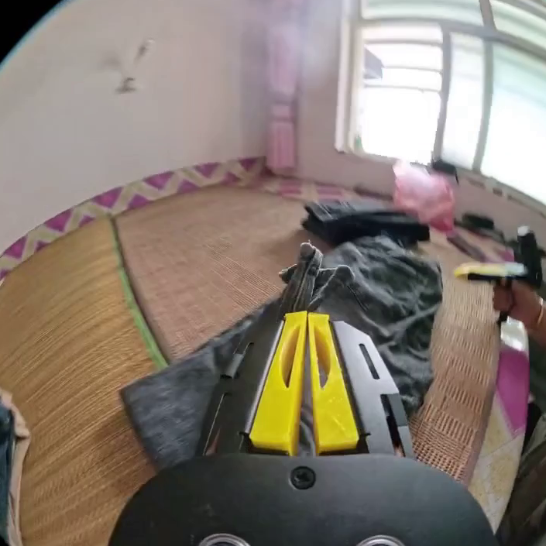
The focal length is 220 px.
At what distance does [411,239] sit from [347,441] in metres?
1.105

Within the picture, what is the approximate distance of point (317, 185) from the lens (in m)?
2.098

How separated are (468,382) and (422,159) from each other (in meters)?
2.021

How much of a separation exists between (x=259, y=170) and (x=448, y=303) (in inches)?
102.11

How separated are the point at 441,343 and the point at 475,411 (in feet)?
0.674

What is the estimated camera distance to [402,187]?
1278mm

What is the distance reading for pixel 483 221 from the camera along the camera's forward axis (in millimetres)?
1253

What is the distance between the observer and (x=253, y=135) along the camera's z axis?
238.2 centimetres

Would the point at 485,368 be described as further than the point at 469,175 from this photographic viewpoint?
No

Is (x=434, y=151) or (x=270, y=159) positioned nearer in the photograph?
(x=434, y=151)

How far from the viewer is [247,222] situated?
3.852 feet

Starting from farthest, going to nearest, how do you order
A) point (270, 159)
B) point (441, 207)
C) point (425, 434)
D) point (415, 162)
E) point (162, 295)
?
1. point (270, 159)
2. point (415, 162)
3. point (441, 207)
4. point (162, 295)
5. point (425, 434)

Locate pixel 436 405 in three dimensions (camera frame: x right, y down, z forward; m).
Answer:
(0.328, 0.261, 0.305)

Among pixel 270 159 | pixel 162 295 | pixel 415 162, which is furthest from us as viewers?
pixel 270 159

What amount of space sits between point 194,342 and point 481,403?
27.08 inches

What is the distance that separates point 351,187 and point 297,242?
1517 millimetres

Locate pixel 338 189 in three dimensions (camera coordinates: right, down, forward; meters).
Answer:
(0.607, -0.828, 2.003)

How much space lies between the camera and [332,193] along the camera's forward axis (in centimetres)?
181.5

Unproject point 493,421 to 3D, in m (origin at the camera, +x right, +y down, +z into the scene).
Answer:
(0.473, 0.305, 0.233)

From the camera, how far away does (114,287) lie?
2.314 feet

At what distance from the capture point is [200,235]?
3.496ft

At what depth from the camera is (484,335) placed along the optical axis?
441 mm

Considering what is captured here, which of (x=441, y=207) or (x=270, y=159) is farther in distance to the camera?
(x=270, y=159)
